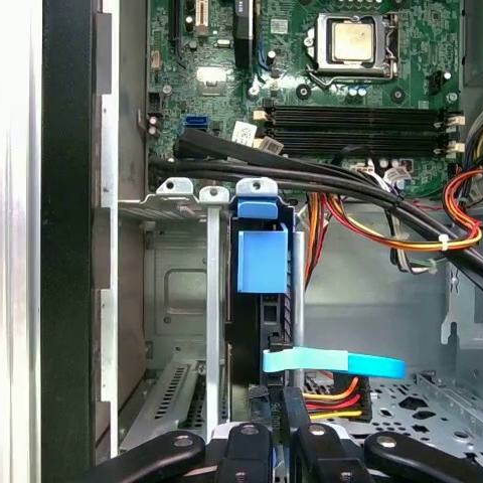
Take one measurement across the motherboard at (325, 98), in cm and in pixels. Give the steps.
True size ≈ 24.3 cm
Edges: (148, 98), (459, 98)
Apparent size = 459 - 148 = 311 px
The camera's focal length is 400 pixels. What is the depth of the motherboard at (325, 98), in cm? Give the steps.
Depth = focal length × true size / apparent size = 400 × 24.3 / 311 = 31.3 cm
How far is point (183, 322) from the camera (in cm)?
31.7
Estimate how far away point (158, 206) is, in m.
0.194
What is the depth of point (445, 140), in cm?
29.9
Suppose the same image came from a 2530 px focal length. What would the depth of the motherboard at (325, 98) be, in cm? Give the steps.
Depth = focal length × true size / apparent size = 2530 × 24.3 / 311 = 197.7 cm
